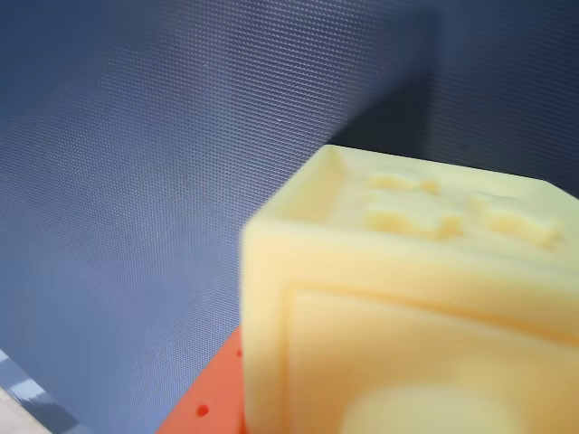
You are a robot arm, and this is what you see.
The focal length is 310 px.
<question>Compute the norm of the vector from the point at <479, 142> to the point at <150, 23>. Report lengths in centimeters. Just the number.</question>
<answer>13.7</answer>
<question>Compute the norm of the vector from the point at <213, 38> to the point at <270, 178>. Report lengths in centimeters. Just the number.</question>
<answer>6.0</answer>
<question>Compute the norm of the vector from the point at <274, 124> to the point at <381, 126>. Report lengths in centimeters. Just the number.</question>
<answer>4.3</answer>
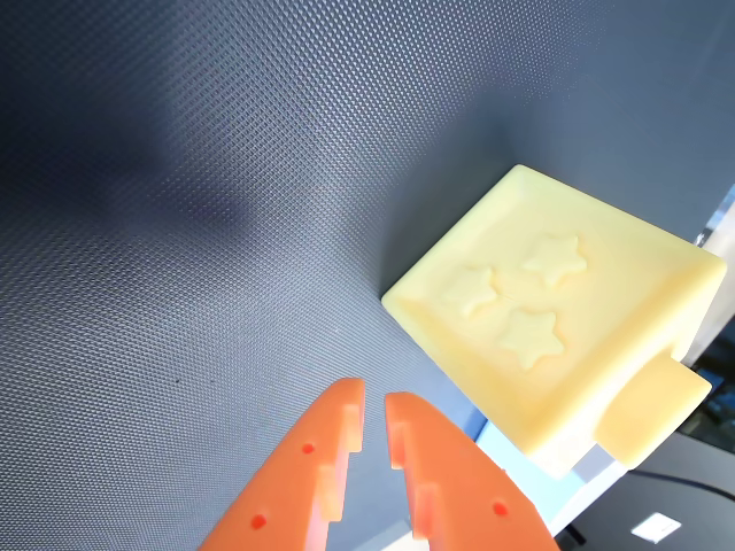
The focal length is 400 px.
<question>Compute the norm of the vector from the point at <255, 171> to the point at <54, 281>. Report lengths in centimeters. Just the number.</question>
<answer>7.1</answer>
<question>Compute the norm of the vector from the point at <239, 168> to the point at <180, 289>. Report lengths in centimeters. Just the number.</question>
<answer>5.0</answer>
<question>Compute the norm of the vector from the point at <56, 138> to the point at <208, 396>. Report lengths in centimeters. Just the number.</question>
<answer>12.0</answer>
